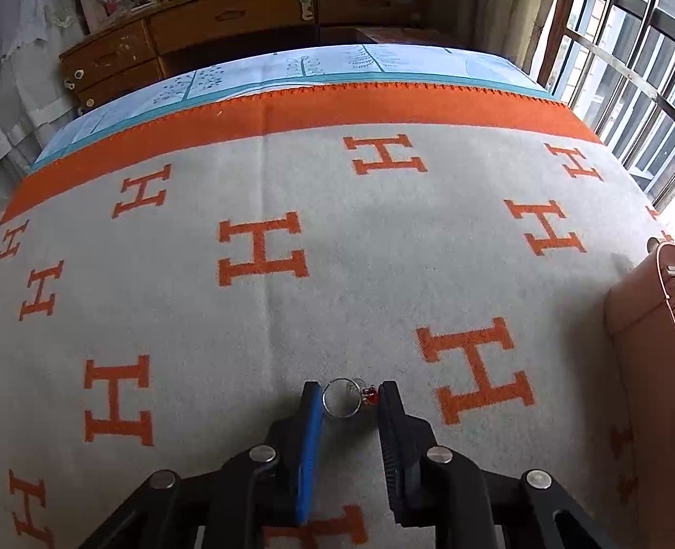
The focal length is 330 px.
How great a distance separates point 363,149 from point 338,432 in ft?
0.576

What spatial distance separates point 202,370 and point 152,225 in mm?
106

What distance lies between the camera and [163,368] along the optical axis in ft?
0.439

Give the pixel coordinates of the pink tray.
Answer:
(655,322)

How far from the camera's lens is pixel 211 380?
0.131m

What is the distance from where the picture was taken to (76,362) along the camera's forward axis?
0.134m

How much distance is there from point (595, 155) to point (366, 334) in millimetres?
291

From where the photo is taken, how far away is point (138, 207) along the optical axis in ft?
0.634

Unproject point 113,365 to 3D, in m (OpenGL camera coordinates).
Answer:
(-0.115, -0.043, -0.134)

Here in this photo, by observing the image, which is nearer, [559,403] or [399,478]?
[399,478]

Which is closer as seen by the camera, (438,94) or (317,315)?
(317,315)

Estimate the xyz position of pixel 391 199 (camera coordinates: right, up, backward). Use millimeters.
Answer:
(31, 44, -185)

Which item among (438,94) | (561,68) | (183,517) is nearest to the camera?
(183,517)

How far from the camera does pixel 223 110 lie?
0.255 m

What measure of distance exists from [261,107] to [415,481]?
28.1cm

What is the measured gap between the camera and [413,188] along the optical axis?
19.0 centimetres

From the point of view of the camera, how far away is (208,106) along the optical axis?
10.32 inches

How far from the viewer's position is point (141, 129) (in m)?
0.256

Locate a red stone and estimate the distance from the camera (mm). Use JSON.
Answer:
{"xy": [349, 401], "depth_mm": 124}
